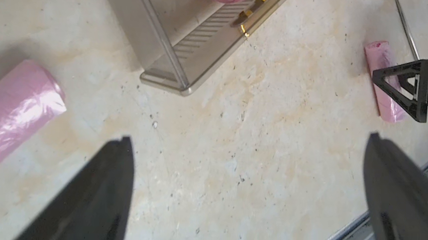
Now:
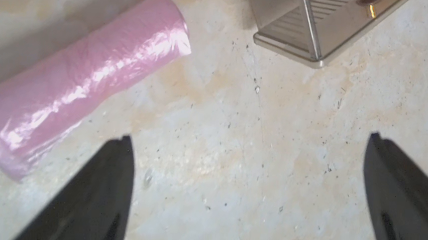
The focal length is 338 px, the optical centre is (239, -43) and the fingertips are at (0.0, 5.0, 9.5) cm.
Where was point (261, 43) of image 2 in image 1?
[146, 82]
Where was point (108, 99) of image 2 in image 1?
out of view
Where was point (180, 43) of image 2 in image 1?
[53, 104]
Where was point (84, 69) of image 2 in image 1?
out of view
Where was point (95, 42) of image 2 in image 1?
out of view
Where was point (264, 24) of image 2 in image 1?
[150, 63]
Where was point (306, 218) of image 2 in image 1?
[225, 232]
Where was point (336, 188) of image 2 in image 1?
[252, 195]
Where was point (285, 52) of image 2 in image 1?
[163, 86]
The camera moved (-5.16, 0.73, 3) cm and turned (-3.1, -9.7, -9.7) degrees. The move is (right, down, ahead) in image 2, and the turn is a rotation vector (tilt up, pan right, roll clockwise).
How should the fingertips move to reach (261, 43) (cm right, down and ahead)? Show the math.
Match in image 1: (146, 82)
Lens distortion: small
Corrected for the turn = (146, 82) rotated by (3.1, 9.7, 9.7) degrees = (189, 46)
Disparity in x = 189 - 261 = -72 px
Pixels from centre = 189 - 239 = -50 px
Depth = (focal length * move right - pixels from centre * move ahead) / disparity = (338 * (-5.16) - (-50) * 3) / (-72) = (-1744.08 - (-150)) / (-72) = -1594.08 / (-72) = 22.1 cm
Right of the camera: about 1.5 cm
Down from the camera: about 5.2 cm
Offset = (right, down, depth) - fingertips = (1.5, 5.2, 22.1) - (0.0, 5.0, 9.5) = (1.5, 0.2, 12.6) cm
Would closing now pinch that exact spot? no
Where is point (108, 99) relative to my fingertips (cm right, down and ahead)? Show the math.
Match in image 1: out of view, so can't triangulate
Depth: about 18.9 cm
Right of the camera: about -7.4 cm
Down from the camera: about 7.4 cm
Offset = (right, down, depth) - fingertips = (-7.4, 7.4, 18.9) - (0.0, 5.0, 9.5) = (-7.4, 2.4, 9.4) cm
Would closing now pinch that exact spot? no
